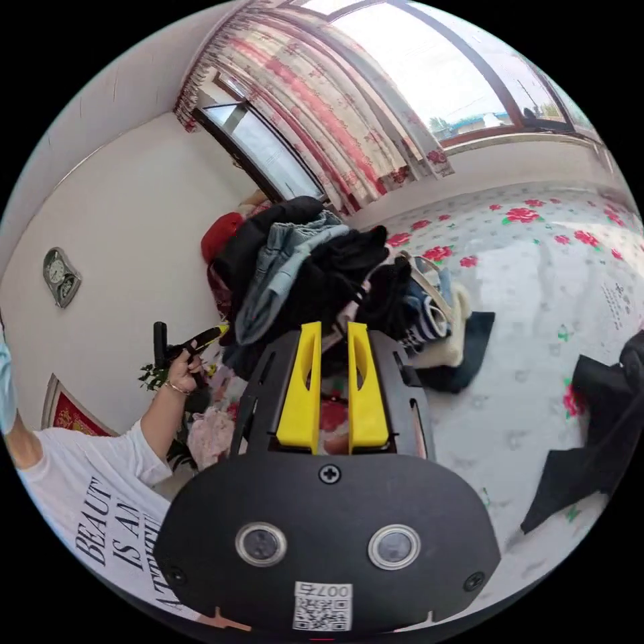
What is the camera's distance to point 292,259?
0.857ft

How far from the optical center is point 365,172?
1166 millimetres

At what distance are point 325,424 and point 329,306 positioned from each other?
0.35m

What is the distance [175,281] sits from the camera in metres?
1.14

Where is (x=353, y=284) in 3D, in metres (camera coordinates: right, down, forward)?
(0.048, -0.069, 0.277)

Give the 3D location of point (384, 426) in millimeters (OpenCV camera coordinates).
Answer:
(23, 36, 62)

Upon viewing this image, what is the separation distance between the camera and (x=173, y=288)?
1.13 meters

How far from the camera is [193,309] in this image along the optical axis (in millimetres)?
1271

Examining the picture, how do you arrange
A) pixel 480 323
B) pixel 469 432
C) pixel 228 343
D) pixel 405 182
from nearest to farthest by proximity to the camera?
pixel 469 432, pixel 480 323, pixel 228 343, pixel 405 182

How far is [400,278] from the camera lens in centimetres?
29.9

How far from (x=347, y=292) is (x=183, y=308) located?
1433mm

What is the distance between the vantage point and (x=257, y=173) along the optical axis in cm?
100.7

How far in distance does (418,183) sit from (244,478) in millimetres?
1743

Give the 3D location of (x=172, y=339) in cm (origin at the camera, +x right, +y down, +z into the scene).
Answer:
(-107.8, 6.7, 110.3)

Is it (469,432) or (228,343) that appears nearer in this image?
(469,432)

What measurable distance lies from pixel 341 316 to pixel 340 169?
151.4 cm

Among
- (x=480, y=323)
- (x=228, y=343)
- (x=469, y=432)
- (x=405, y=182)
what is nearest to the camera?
(x=469, y=432)

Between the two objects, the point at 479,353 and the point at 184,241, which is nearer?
the point at 479,353

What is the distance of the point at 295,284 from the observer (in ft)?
0.93

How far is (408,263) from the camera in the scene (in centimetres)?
30.1

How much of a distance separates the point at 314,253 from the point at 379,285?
0.12 meters

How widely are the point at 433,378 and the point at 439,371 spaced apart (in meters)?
0.02

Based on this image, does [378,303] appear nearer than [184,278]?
Yes
